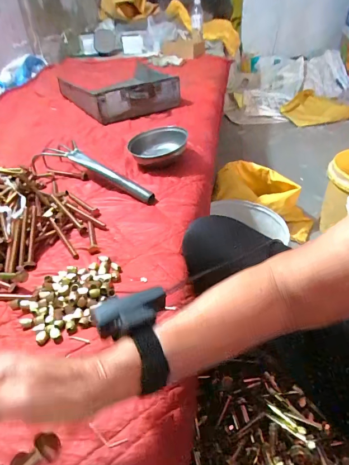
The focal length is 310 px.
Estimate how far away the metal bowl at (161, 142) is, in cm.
71.8
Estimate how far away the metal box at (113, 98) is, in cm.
98.5
